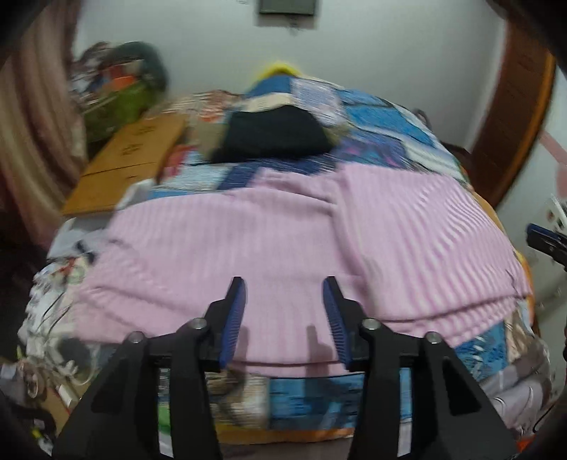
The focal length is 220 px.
Q: Which lies at a shorter distance from the camera: the point at [266, 196] or the point at [256, 65]?
A: the point at [266, 196]
Q: Okay, the point at [373, 276] versus the point at [449, 138]: which one's closer to the camera?
A: the point at [373, 276]
Q: distance camera the point at [241, 411]
A: approximately 4.9 inches
Q: How far from the camera would you say the point at [276, 120] is?
A: approximately 18.7 inches
Q: Depth to the point at [246, 140], please.
A: approximately 16.3 inches
